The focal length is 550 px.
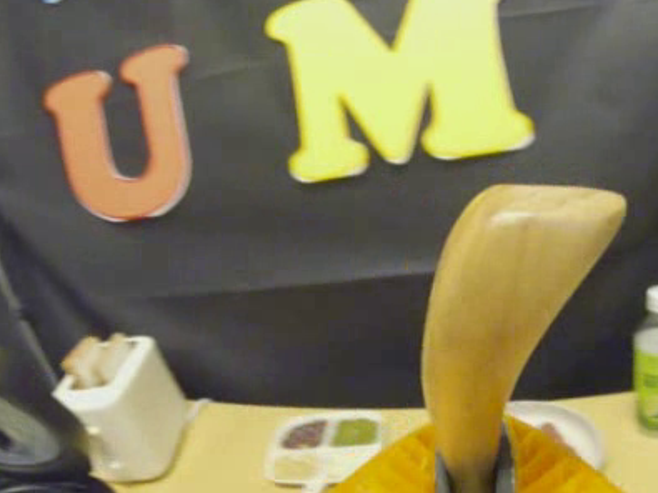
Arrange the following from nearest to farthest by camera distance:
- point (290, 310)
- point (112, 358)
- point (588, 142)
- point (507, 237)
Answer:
point (507, 237) → point (588, 142) → point (112, 358) → point (290, 310)

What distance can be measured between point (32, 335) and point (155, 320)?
343mm

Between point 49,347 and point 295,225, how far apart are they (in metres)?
0.720

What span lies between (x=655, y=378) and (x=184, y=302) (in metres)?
0.747

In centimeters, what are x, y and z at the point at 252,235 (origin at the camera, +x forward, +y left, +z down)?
(85.0, 12.3, -1.8)

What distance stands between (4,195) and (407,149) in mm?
855

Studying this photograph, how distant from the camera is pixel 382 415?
2.444 feet

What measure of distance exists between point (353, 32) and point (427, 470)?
0.730 metres

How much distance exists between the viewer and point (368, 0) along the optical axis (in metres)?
0.702

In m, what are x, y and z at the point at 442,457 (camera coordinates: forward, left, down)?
(0.119, -0.025, 0.058)

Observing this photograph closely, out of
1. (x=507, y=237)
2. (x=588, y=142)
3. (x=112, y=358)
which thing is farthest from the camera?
(x=112, y=358)

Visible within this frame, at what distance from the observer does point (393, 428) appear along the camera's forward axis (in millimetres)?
704

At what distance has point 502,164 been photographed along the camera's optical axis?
2.316ft

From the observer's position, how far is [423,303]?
79.8 centimetres

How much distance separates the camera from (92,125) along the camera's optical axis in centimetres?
87.3

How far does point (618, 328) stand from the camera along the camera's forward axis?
2.339 ft

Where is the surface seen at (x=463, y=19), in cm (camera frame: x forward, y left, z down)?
(66.8, -17.4, -36.0)

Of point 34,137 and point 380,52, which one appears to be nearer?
point 380,52

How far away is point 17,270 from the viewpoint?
1.040m

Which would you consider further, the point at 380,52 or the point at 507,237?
the point at 380,52

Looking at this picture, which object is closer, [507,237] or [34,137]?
[507,237]

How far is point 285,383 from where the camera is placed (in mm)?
921

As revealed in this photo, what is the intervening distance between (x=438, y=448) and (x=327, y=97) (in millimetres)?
709
